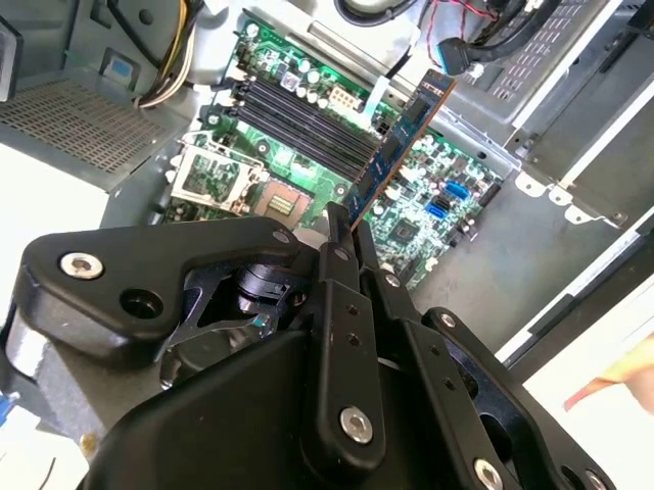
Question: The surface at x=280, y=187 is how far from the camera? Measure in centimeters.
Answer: 34.5 centimeters.

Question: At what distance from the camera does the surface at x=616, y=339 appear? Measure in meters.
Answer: 0.587 meters.

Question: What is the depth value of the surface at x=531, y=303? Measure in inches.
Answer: 10.6 inches.

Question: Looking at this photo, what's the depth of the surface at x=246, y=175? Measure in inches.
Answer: 13.2 inches.

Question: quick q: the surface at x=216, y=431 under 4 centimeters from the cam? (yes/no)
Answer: No.

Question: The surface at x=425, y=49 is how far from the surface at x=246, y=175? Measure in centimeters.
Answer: 17.1 centimeters.

